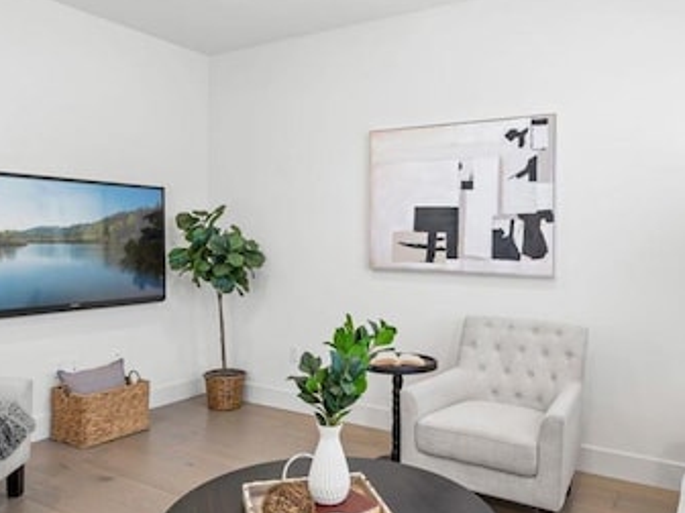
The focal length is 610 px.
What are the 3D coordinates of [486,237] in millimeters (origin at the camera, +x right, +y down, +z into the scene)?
(880, -120, 3699)

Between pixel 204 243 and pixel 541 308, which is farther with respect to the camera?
pixel 204 243

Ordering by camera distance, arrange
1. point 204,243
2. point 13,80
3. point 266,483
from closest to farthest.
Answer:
point 266,483 → point 13,80 → point 204,243

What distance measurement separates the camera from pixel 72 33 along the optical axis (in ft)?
13.4

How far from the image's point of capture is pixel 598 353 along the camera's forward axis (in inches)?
133

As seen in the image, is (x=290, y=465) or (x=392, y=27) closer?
(x=290, y=465)

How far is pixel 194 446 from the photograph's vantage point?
12.8 feet

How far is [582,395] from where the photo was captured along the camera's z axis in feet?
10.3

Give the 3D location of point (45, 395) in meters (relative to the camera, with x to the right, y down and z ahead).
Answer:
(-1.89, 0.89, 4.04)

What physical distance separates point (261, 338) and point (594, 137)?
2843mm

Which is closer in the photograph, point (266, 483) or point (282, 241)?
point (266, 483)

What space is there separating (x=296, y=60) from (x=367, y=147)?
3.11ft

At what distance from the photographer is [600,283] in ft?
11.0

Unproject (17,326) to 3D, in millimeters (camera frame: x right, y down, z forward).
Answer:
(-1994, 429, 3888)

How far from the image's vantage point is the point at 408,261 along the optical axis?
4.03 metres

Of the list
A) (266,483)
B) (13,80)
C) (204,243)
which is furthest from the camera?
(204,243)

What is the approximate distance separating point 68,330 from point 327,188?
1988 millimetres

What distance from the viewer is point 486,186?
12.1ft

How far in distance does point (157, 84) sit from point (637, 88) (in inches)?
132

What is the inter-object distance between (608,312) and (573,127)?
3.48 feet

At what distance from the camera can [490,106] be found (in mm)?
3697

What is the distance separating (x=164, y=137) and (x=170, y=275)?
1071mm

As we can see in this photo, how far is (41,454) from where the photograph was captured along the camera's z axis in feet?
12.3
